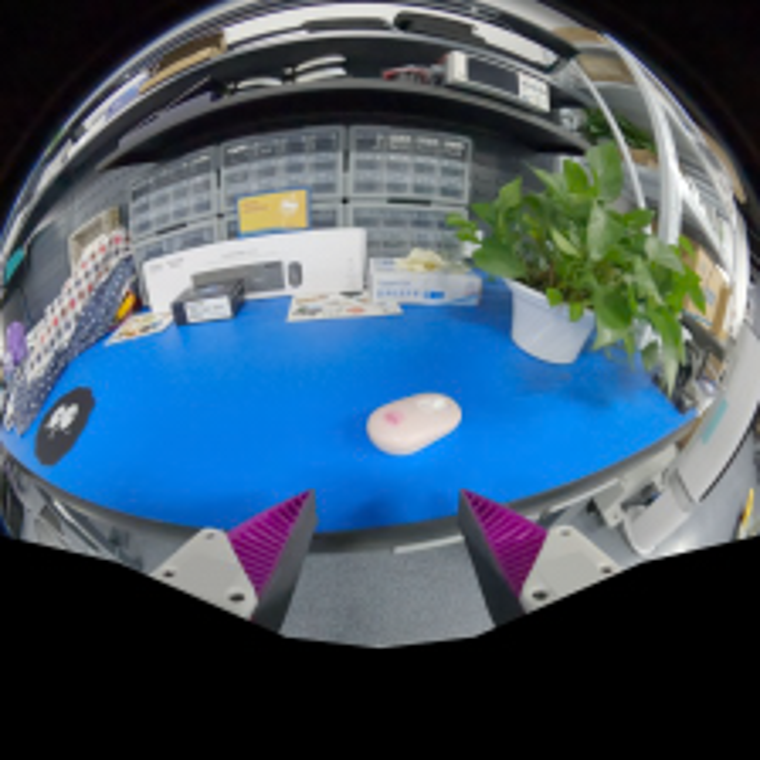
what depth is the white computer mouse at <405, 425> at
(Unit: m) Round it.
The white computer mouse at <405, 425> sits about 0.26 m away.

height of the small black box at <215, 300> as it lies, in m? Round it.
I'd say 0.05 m.

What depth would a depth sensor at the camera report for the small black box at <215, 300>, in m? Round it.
Approximately 0.49 m.

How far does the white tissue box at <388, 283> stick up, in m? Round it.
Its top is 0.07 m up.

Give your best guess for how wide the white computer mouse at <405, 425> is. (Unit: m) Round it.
It measures about 0.05 m.

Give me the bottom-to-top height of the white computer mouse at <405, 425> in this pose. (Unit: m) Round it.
I'd say 0.03 m.

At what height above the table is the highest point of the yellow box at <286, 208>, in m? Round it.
Its top is 0.22 m up.

